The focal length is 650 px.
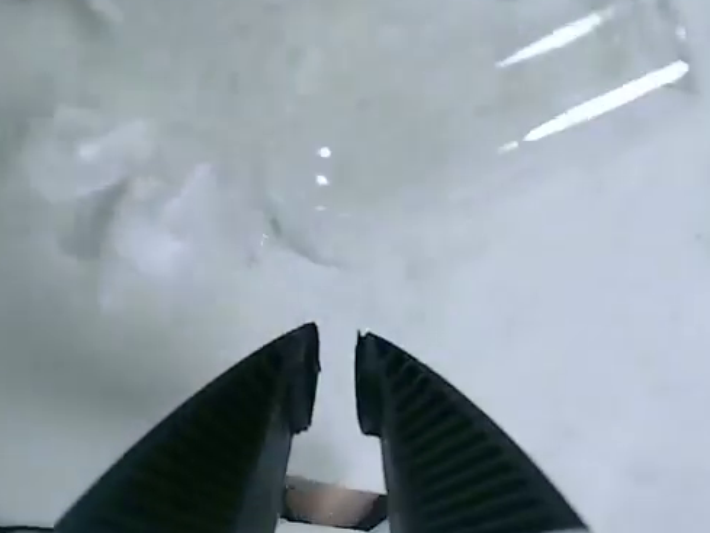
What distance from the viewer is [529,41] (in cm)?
15.9

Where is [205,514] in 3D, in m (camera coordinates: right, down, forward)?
(-0.020, 0.033, 0.088)

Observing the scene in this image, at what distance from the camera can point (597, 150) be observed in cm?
17.0

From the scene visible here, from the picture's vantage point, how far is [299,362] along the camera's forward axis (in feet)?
0.425

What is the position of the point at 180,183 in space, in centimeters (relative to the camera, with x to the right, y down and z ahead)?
(-4.8, -2.3, 18.3)

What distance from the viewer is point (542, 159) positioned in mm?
172

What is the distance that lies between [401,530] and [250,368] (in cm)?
4.6

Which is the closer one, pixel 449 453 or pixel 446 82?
pixel 449 453

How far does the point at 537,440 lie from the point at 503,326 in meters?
0.048

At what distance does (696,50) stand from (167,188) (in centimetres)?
14.0

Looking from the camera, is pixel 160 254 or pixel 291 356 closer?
pixel 291 356

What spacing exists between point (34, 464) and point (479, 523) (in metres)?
0.200

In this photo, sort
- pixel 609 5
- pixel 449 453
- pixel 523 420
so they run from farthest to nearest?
1. pixel 523 420
2. pixel 609 5
3. pixel 449 453

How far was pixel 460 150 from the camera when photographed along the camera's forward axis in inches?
6.80

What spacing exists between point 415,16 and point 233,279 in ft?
0.295

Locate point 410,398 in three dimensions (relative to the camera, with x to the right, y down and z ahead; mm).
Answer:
(10, 24, 118)

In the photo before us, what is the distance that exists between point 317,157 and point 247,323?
0.058 metres

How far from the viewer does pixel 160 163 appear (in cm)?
18.1

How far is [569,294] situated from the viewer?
192 millimetres

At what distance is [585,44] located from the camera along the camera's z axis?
0.519 ft

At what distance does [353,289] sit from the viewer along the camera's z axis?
7.73 inches

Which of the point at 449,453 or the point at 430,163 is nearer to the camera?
the point at 449,453

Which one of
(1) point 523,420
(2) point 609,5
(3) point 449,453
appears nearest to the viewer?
(3) point 449,453
